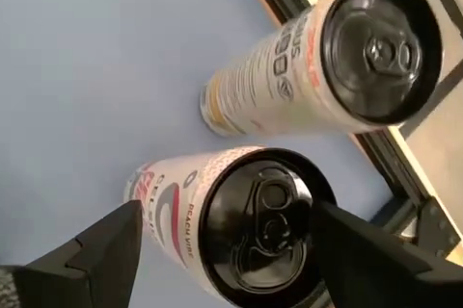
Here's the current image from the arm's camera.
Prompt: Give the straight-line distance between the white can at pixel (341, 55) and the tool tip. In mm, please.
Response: About 71 millimetres

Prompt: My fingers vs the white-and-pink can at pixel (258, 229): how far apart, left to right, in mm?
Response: Right: 7 millimetres

